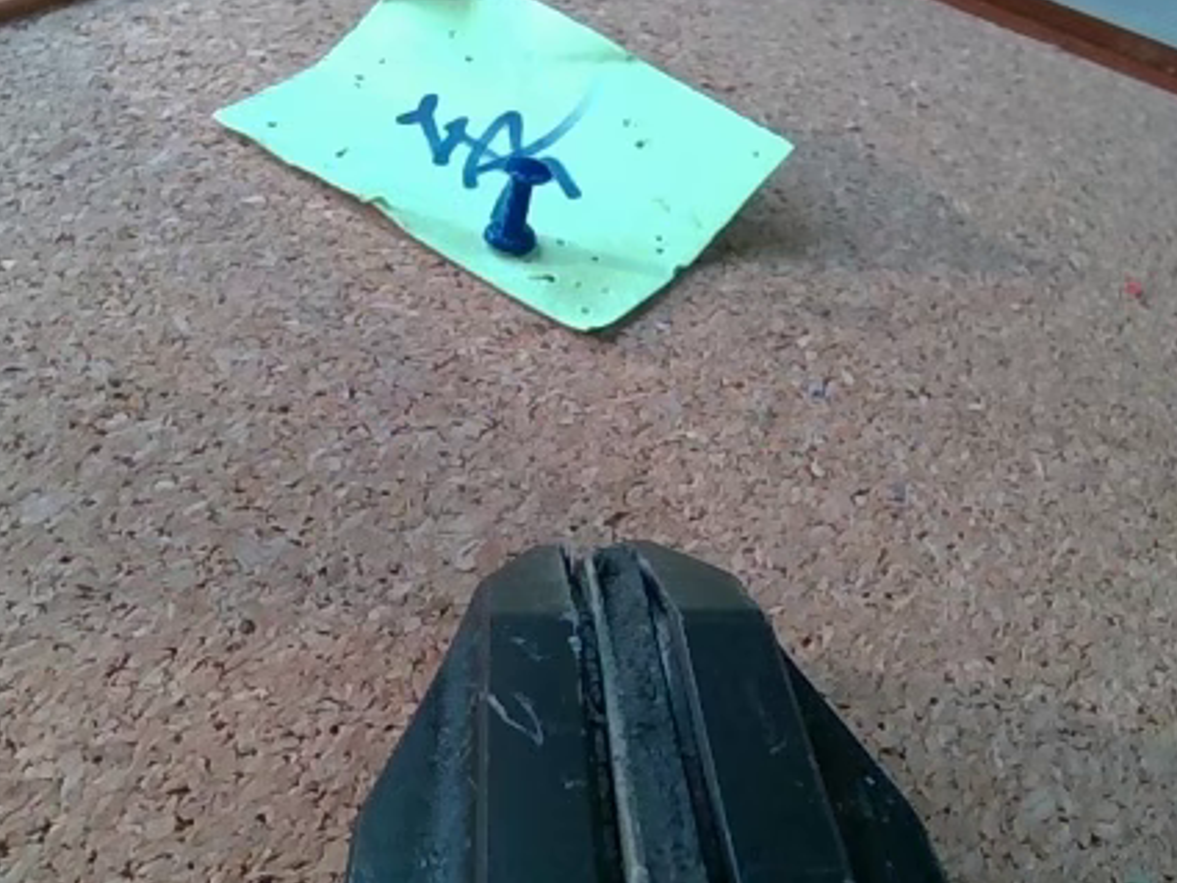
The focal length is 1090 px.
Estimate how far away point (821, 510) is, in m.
0.129
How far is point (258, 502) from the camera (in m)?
0.118
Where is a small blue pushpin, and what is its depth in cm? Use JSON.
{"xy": [508, 231], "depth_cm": 15.4}
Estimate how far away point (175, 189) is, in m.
0.154
